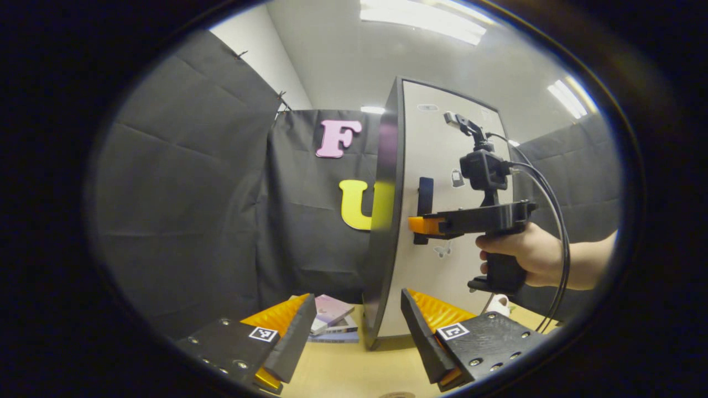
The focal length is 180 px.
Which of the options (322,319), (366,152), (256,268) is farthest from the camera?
(366,152)

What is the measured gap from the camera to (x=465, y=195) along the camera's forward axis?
1.222 feet

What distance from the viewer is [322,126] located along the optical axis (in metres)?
1.153

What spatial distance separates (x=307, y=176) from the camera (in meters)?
1.051

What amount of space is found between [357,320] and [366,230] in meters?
0.583

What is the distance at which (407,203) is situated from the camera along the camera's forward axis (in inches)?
14.60

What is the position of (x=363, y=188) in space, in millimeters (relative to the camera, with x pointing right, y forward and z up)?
(59, 1076, 87)

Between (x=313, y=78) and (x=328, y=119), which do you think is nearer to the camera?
(x=328, y=119)

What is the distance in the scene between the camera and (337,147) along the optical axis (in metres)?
1.134

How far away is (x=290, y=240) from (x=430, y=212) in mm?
830

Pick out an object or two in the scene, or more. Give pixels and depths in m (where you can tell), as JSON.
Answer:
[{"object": "wooden table", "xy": [342, 371]}, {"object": "handle", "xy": [425, 195], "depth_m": 0.333}]

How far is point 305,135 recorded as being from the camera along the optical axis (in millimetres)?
1126

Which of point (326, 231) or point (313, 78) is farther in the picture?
point (313, 78)

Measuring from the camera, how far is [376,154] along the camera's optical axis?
3.711 feet

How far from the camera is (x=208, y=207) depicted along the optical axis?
582mm

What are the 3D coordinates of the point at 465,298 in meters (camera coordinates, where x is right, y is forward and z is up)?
(0.322, 0.359, -0.317)

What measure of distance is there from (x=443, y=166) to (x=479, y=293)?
0.444 meters

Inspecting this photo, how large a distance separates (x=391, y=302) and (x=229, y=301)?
815mm
